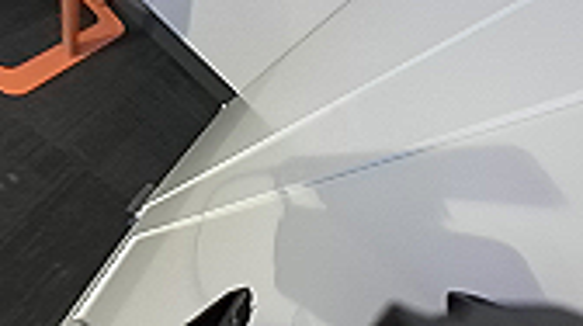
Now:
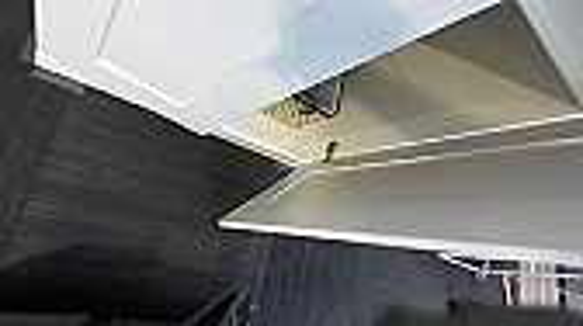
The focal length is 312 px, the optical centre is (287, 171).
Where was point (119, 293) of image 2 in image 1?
out of view
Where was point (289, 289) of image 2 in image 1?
out of view
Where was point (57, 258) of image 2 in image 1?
out of view
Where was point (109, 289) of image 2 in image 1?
out of view
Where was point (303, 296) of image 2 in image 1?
out of view
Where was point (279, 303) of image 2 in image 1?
out of view
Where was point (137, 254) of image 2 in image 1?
out of view
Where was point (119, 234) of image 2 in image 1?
out of view
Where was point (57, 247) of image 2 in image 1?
out of view
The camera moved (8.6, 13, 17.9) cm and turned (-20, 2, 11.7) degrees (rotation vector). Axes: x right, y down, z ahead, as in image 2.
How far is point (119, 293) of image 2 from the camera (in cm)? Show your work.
In image 1: out of view, so can't triangulate
Depth: about 77.0 cm
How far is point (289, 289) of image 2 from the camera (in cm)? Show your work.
In image 1: out of view, so can't triangulate
Depth: about 110.0 cm
